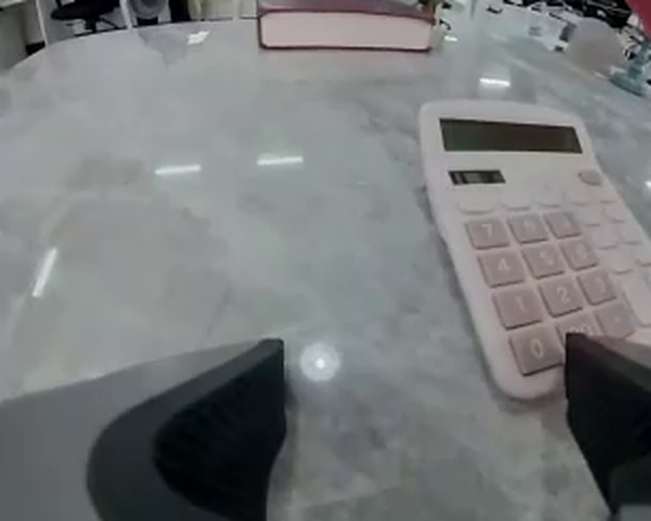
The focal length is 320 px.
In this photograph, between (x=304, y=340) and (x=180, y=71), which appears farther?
(x=180, y=71)

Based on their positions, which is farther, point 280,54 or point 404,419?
point 280,54

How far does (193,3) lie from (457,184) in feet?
10.68

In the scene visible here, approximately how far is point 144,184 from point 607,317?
0.797 ft

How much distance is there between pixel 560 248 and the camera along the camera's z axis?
0.12 m

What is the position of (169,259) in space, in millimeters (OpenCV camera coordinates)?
(-71, 1, 151)

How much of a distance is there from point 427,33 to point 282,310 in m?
0.40

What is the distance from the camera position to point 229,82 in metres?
0.27

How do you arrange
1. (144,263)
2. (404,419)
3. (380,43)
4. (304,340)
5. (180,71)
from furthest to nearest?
1. (380,43)
2. (180,71)
3. (144,263)
4. (304,340)
5. (404,419)

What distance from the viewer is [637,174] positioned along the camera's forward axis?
0.19 meters

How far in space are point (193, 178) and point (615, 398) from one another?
8.22 inches

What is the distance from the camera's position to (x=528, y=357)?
0.329 feet

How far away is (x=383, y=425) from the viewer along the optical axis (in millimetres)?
105

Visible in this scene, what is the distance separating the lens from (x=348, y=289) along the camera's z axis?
0.456ft

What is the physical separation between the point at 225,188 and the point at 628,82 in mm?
661

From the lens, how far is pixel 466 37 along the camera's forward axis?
44.7 cm

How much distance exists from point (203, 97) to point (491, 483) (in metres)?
0.30

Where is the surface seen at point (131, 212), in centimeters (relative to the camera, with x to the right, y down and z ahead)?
(-10.4, -2.1, 17.0)

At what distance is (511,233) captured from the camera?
4.99 inches

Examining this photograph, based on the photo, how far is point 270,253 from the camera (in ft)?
0.50

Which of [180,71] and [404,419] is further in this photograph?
[180,71]

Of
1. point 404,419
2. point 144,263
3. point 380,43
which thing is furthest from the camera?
point 380,43

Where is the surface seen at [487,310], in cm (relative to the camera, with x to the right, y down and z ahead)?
(5.9, 2.1, 11.1)
